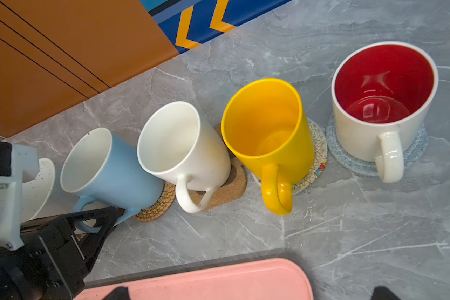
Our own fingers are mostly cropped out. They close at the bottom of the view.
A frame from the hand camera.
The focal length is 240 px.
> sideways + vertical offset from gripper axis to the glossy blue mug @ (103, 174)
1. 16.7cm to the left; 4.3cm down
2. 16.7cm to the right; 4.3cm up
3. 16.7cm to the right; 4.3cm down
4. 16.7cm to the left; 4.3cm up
1
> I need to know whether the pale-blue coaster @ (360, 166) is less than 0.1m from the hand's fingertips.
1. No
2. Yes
1
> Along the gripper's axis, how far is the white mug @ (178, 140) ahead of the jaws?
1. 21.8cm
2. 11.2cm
1
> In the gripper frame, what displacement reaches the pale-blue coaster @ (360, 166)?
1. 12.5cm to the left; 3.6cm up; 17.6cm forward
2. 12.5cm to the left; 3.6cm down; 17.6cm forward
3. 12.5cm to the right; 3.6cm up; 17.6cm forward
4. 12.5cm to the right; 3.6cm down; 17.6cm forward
4
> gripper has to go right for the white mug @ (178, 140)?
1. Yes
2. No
2
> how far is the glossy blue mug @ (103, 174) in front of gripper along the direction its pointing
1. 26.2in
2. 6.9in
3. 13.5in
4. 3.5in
2
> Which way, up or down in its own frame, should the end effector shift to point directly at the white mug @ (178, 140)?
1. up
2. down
2
